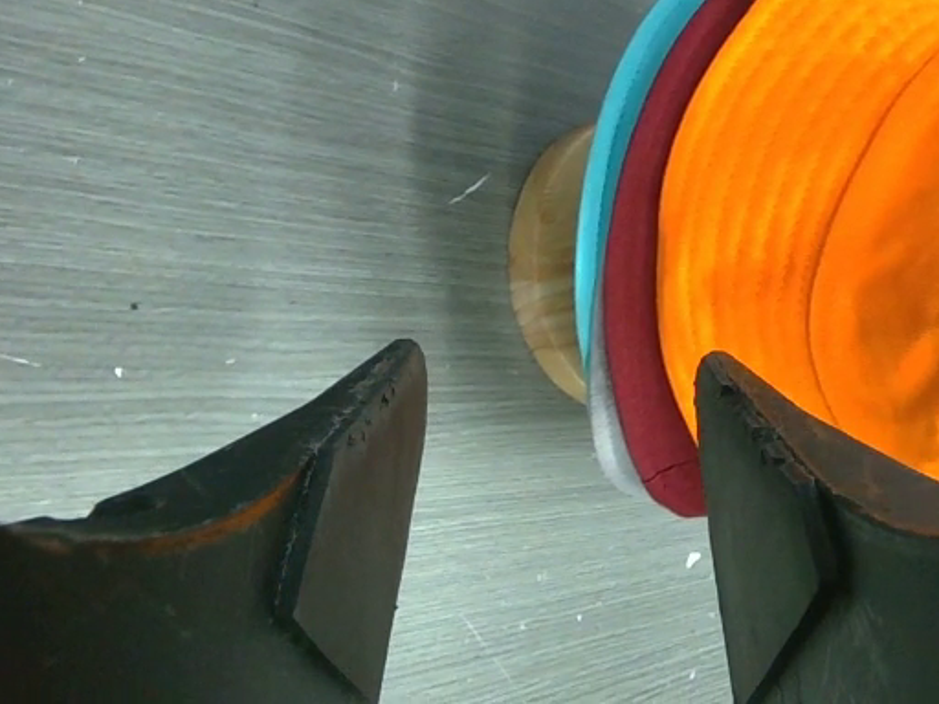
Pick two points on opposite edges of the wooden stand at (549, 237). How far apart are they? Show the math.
Physical size: about 10.9 cm
Edge pixels: (546, 370), (552, 143)
Apparent size = sqrt((552 - 546)^2 + (370 - 143)^2) = 227 px
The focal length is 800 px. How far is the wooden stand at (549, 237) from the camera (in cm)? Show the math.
Distance from the camera = focal length * physical size / apparent size = 800 * 10.9 / 227 = 38.4 cm
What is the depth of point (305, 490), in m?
0.082
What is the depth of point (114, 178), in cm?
27.1
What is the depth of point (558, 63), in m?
0.398
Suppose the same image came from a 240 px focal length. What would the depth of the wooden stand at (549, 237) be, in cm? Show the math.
Distance from the camera = focal length * physical size / apparent size = 240 * 10.9 / 227 = 11.5 cm
